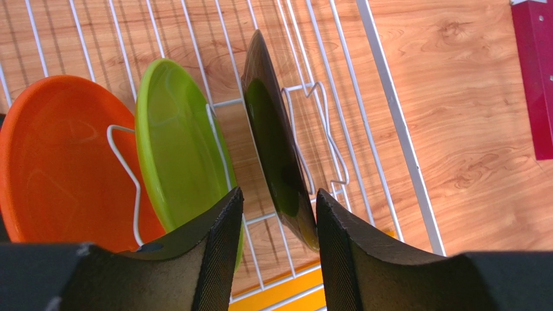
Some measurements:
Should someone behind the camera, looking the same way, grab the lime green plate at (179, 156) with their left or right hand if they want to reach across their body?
right
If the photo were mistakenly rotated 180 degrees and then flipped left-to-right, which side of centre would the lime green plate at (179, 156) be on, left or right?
left
